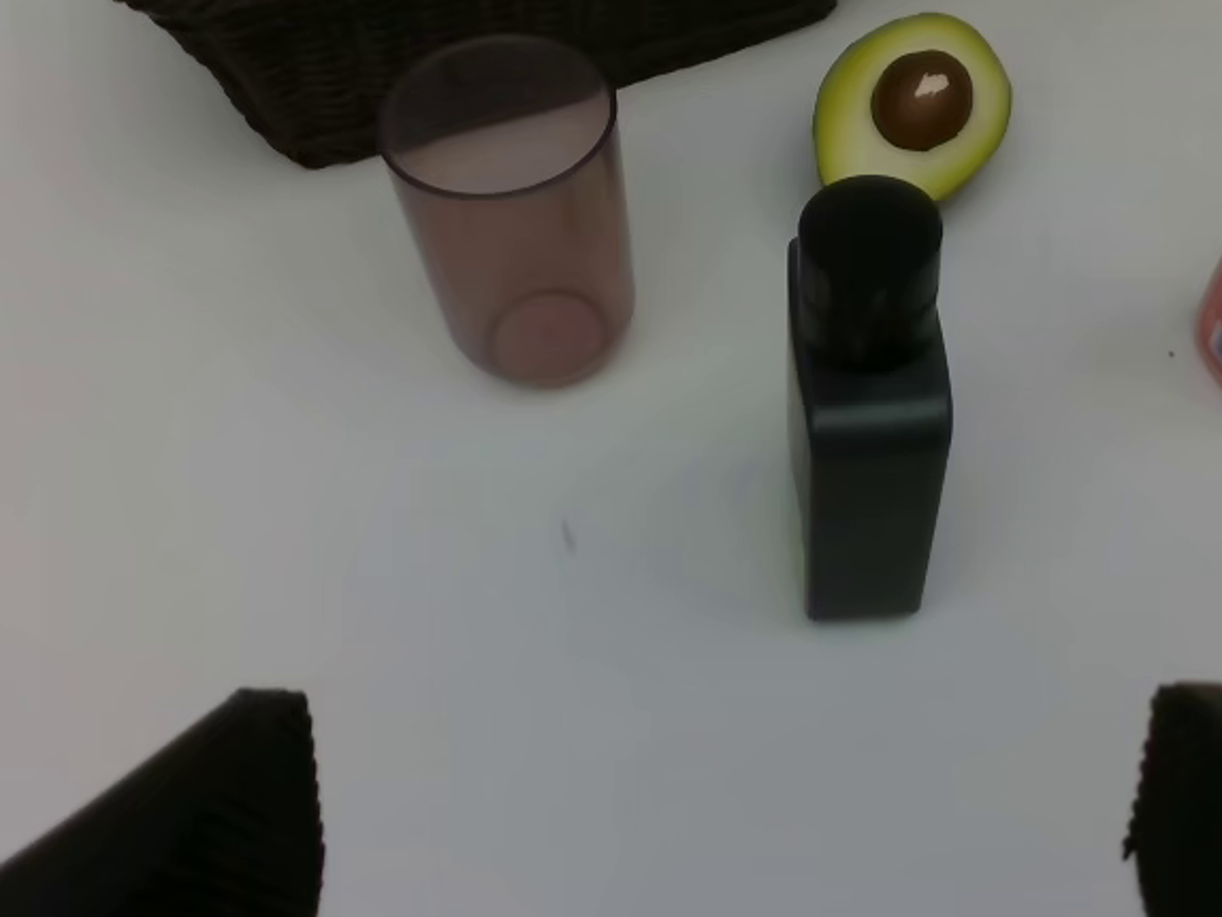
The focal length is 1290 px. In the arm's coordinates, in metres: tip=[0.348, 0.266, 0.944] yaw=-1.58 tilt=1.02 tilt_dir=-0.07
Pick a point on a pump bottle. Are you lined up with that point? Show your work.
Pump bottle: pixel (864, 401)
Going straight down, the gripper lands: below the image
Offset right in the image: about 0.046 m
Offset up in the image: about 0.120 m
Image right, in the arm's axes = (cos(yaw), sin(yaw)) = (cos(-1.58), sin(-1.58)) = (-0.009, -1.000)
Image up, in the arm's axes = (-sin(yaw), cos(yaw)) = (1.000, -0.009)
Move = offset right * image right + offset up * image up = 0.046 * (-0.009, -1.000) + 0.120 * (1.000, -0.009) = (0.120, -0.047) m
Goal = tip + move = (0.348, 0.266) + (0.120, -0.047) = (0.468, 0.219) m
Length of the move = sqrt(0.120^2 + (-0.047)^2) = 0.129 m
Lined up (within 0.02 m)? 0.129 >= 0.02, so no
